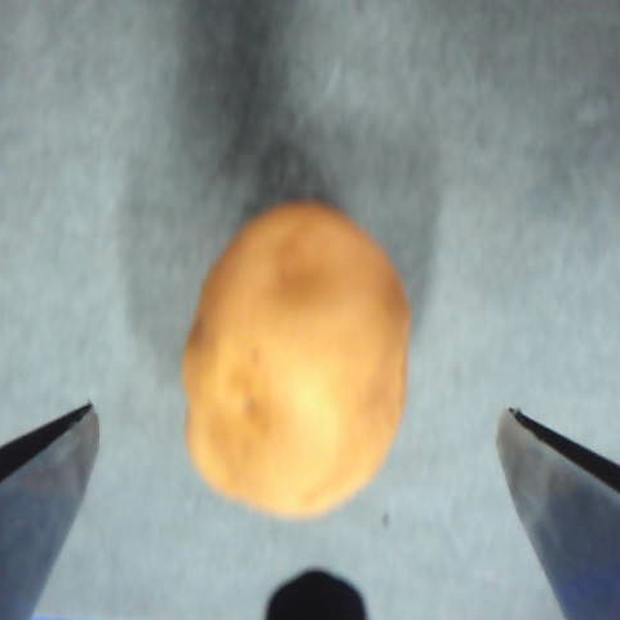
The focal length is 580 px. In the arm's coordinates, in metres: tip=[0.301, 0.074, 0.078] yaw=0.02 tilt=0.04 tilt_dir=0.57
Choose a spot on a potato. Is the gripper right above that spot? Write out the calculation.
Potato: pixel (299, 375)
Going straight down, the gripper lands at: (307, 404)
Offset right in the picture ~ -0.002 m
Offset up in the picture ~ 0.007 m
Picture right, in the arm's axes = (cos(yaw), sin(yaw)) = (cos(0.02), sin(0.02)) = (1.000, 0.020)
Picture up, in the arm's axes = (-sin(yaw), cos(yaw)) = (-0.020, 1.000)
Move = offset right * picture right + offset up * picture up = -0.002 * (1.000, 0.020) + 0.007 * (-0.020, 1.000) = (-0.002, 0.007) m
Target = tip + move = (0.301, 0.074) + (-0.002, 0.007) = (0.299, 0.081) m
Distance to move = sqrt((-0.002)**2 + 0.007**2) = 0.007 m
Lined up (within 0.02 m)? 0.007 < 0.02, so yes
